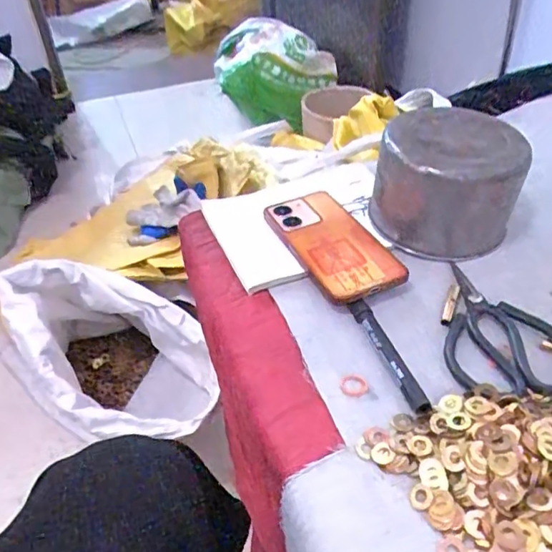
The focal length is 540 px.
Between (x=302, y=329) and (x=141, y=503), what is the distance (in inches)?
7.08

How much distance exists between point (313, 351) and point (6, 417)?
2.202 feet

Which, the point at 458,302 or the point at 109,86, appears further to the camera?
the point at 109,86

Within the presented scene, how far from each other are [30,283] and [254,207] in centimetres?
35.2

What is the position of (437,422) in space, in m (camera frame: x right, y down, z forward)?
(0.115, 0.104, 0.385)

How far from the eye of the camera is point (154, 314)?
2.341 feet

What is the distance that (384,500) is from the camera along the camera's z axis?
0.346 metres

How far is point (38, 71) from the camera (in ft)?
3.379

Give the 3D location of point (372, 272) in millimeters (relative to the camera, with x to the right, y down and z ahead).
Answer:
(84, -3, 470)

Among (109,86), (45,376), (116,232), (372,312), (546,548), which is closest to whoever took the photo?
(546,548)

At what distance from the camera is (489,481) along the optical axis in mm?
340

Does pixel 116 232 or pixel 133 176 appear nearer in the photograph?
pixel 116 232

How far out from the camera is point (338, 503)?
341mm

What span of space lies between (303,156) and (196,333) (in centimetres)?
51.2

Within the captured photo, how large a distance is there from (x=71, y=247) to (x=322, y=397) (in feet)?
2.551

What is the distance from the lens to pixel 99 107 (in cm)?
141.0

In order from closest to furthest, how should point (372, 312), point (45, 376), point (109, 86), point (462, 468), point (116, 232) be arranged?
point (462, 468)
point (372, 312)
point (45, 376)
point (116, 232)
point (109, 86)

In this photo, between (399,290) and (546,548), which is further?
(399,290)

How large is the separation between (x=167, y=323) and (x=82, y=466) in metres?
0.377

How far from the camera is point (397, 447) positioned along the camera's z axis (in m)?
0.375

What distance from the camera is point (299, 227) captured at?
0.525 meters

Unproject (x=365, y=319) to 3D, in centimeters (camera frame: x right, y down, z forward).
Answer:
(7.4, 3.6, 45.0)

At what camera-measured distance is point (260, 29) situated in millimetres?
1326
